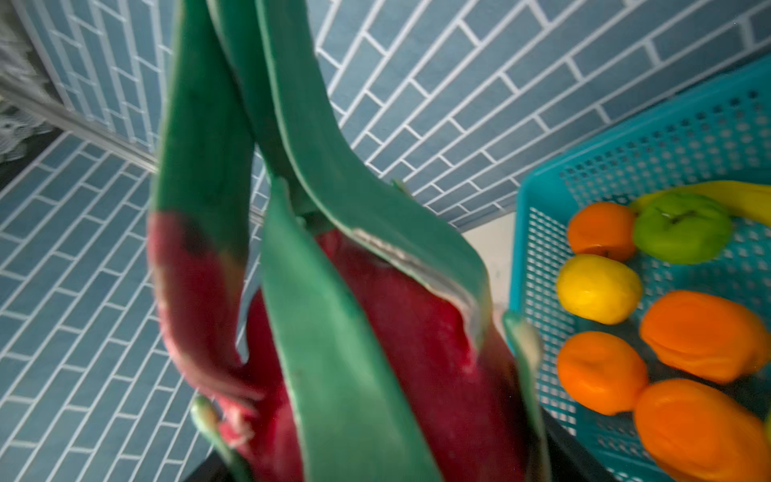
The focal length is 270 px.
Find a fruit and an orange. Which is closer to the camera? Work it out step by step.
Fruit: at (600, 367), depth ≈ 26.8 cm
Orange: at (702, 437), depth ≈ 21.0 cm
Depths: 21.0 < 26.8
Closer: orange
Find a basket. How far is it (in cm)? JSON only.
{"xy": [702, 137], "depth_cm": 28.0}
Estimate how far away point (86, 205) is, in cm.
62.5
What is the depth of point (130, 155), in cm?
68.1
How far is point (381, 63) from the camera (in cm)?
38.5
